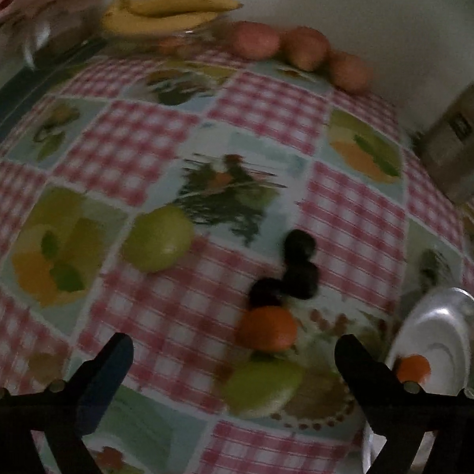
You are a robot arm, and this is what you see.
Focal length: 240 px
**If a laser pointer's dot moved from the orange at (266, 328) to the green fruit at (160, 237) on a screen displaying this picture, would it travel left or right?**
Left.

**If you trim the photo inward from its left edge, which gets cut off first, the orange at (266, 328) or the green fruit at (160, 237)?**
The green fruit.

